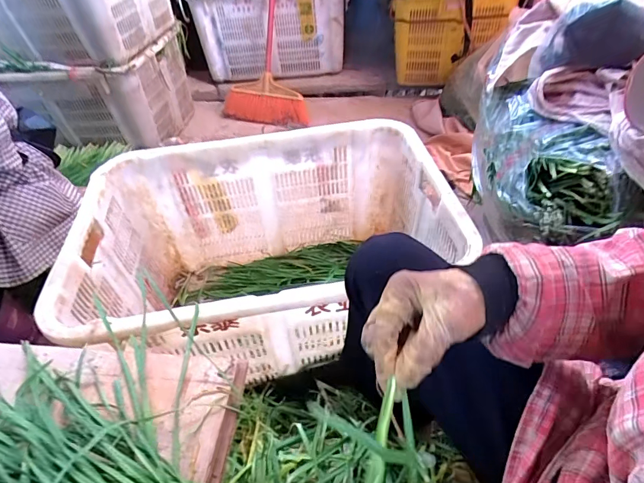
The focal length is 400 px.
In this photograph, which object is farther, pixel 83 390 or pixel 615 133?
pixel 615 133

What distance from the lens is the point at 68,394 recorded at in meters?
0.439

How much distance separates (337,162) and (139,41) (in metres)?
0.821

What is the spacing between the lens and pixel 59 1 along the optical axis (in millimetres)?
1107

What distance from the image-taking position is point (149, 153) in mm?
858

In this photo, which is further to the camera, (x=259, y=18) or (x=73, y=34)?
(x=259, y=18)

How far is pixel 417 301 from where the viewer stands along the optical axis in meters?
0.300

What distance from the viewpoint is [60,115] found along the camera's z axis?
1360mm

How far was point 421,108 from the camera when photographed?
60.05 inches

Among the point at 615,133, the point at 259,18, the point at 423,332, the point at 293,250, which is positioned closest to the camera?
the point at 423,332

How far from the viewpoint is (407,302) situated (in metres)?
0.300

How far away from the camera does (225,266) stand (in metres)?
1.073

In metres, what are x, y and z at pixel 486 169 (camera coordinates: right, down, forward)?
(0.304, -0.133, 0.744)

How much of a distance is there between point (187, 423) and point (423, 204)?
1.941 ft

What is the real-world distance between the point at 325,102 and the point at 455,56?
1.719 ft

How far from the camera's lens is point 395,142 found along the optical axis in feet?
2.882

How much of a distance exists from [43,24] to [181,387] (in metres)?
1.266

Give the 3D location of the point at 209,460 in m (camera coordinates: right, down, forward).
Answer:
(-0.110, 0.213, 0.392)

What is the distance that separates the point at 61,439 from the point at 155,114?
4.087 ft

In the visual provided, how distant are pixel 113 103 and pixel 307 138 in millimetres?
810

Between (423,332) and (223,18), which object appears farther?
(223,18)

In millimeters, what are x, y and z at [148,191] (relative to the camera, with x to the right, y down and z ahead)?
(-391, -112, 908)

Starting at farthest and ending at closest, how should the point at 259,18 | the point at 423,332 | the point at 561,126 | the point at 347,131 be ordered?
the point at 259,18 > the point at 347,131 > the point at 561,126 > the point at 423,332
